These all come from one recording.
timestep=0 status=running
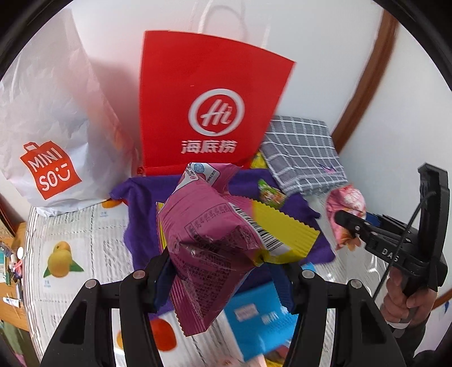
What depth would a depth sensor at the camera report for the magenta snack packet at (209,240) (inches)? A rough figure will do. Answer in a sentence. The magenta snack packet at (209,240) is at a depth of 3 inches.
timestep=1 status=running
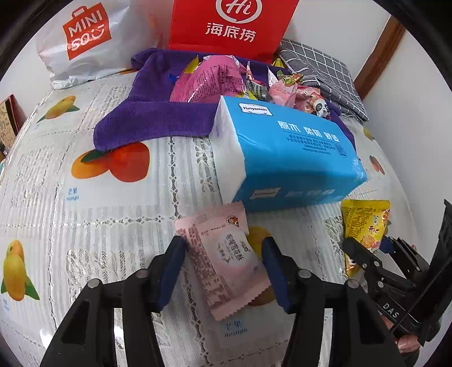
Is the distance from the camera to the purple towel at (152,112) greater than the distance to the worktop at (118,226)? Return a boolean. True
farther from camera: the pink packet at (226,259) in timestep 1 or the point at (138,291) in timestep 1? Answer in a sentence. Between the point at (138,291) in timestep 1 and the pink packet at (226,259) in timestep 1, the one that lies farther from the camera is the pink packet at (226,259) in timestep 1.
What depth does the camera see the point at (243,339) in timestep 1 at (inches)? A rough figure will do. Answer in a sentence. From the lens, the point at (243,339) in timestep 1 is about 4 inches away.
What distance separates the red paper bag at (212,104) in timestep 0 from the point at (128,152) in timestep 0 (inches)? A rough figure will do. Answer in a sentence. The vector from the red paper bag at (212,104) in timestep 0 to the point at (128,152) in timestep 0 has a length of 7 inches.
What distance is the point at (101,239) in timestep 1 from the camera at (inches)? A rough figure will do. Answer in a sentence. The depth of the point at (101,239) in timestep 1 is 4 inches.
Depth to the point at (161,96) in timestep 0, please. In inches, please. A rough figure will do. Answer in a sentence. The point at (161,96) in timestep 0 appears at a camera distance of 7 inches.
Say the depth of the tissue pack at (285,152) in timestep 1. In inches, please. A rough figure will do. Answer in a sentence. Measured from the camera, the tissue pack at (285,152) in timestep 1 is 4 inches away.
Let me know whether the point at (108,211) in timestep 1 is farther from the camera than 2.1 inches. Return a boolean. True
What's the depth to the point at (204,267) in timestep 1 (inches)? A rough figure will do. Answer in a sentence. The point at (204,267) in timestep 1 appears at a camera distance of 4 inches.
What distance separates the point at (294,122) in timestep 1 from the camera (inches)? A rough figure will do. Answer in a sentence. Along the camera's viewing axis, the point at (294,122) in timestep 1 is 5 inches out.
